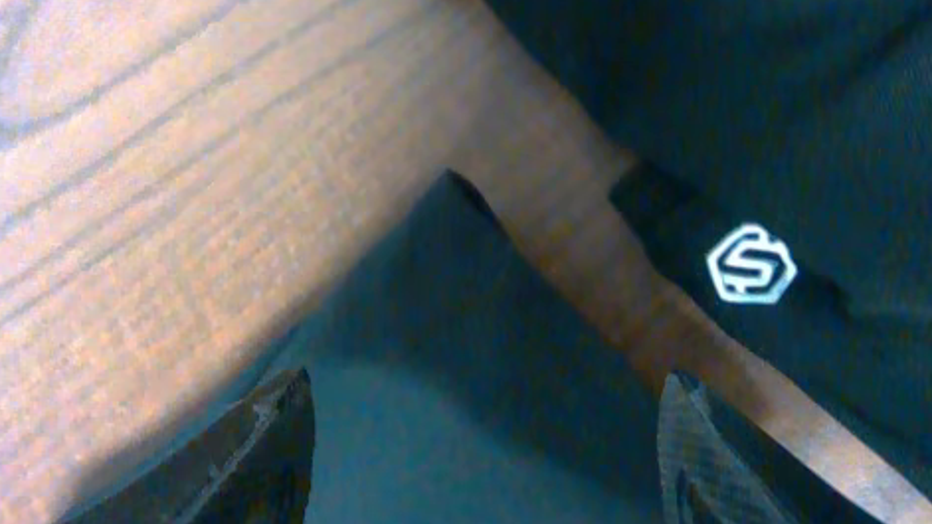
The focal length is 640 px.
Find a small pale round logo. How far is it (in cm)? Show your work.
Pixel: (750, 258)
Edge pixels: (722, 241), (779, 298)
Size in pixels = √((779 − 722)² + (298 − 241)²) = 81 px
Actual size ≈ 1.6 cm
Distance = focal length × actual size / size in pixels = 640 × 1.6 / 81 = 12.6 cm
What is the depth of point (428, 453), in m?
0.149
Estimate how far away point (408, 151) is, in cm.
16.7
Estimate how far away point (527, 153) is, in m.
0.158
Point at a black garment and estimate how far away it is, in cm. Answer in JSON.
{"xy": [816, 2], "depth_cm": 11.9}
